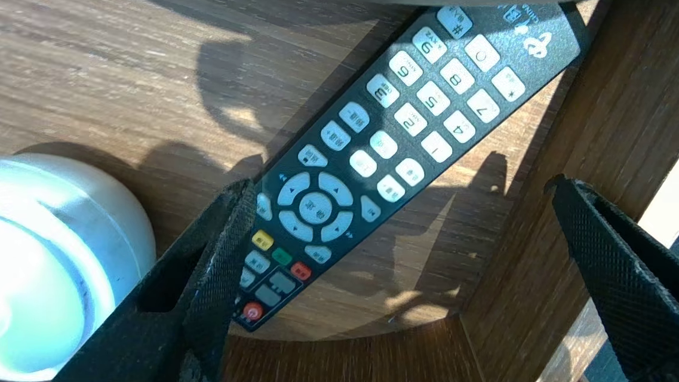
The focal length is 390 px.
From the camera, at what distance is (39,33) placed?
149 millimetres

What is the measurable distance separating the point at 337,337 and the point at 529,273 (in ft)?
0.33

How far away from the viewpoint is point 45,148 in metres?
0.17

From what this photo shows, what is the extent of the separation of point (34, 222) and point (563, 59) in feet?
0.57

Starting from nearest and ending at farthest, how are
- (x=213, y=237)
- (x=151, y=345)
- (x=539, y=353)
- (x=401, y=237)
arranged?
(x=151, y=345) < (x=213, y=237) < (x=539, y=353) < (x=401, y=237)

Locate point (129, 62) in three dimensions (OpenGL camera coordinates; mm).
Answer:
(-81, 50, -151)

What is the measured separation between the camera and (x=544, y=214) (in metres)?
0.14

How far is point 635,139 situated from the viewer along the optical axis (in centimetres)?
10.6

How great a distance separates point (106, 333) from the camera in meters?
0.07

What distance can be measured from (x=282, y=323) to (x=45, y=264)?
0.10m

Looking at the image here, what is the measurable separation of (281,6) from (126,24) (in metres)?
0.06

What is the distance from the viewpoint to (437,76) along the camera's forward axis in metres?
0.12

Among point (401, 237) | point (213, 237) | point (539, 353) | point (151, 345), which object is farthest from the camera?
point (401, 237)

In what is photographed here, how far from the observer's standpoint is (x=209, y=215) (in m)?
0.09

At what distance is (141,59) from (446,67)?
115mm

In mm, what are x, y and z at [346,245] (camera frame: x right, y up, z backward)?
(3, -22, -155)

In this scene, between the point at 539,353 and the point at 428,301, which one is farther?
the point at 428,301

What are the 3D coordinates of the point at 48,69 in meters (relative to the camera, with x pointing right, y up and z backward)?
(-0.114, 0.048, -0.155)

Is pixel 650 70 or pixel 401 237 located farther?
pixel 401 237

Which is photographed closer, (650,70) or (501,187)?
(650,70)

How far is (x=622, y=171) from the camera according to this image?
0.354 ft

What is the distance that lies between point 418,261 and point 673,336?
115 mm

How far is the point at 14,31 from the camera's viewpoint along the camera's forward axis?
0.15m
